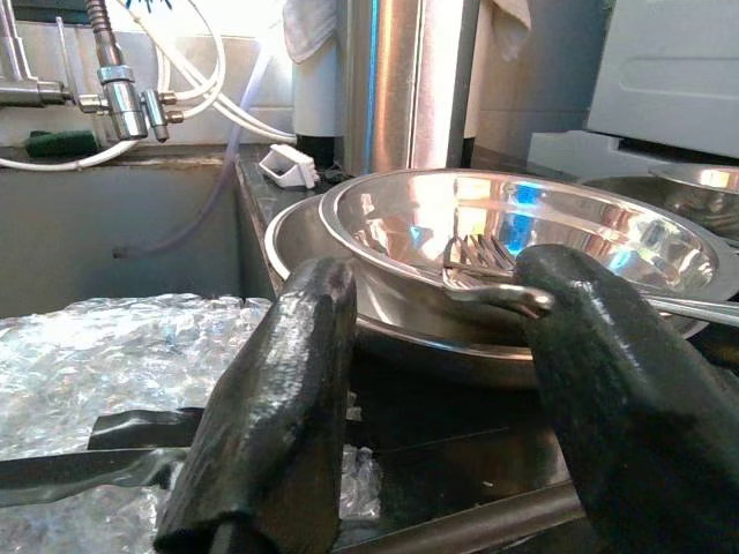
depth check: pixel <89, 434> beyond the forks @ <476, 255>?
No.

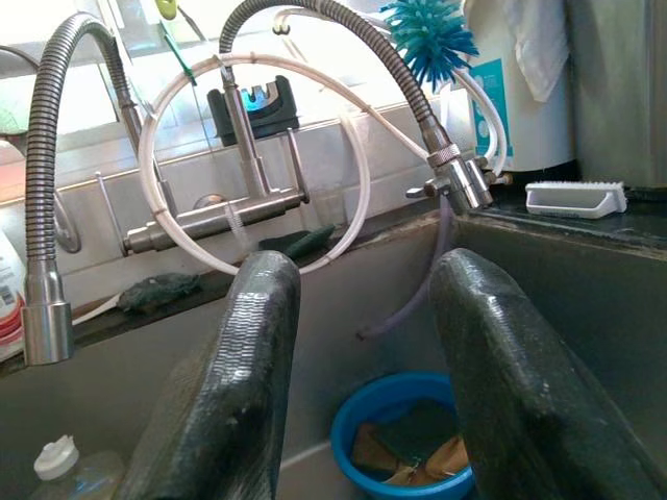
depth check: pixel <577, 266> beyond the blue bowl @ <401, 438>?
No.

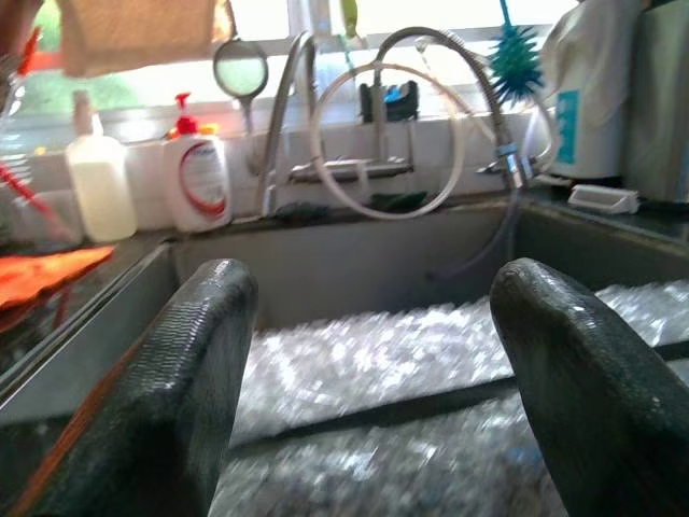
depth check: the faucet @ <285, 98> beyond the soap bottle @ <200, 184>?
No.

